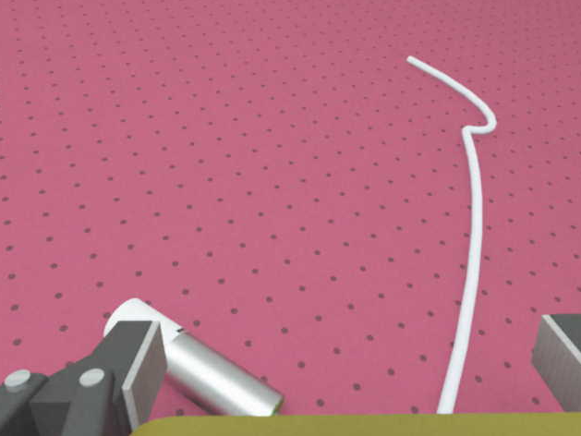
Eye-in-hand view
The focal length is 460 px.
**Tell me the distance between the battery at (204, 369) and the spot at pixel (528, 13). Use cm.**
About 48.1 cm.

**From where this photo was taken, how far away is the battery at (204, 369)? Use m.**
About 0.150 m.

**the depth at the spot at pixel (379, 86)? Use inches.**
About 12.8 in.

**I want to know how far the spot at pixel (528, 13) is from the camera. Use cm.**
About 45.9 cm.

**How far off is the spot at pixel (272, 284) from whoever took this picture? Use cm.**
About 19.8 cm.

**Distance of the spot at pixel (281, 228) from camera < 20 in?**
Yes.

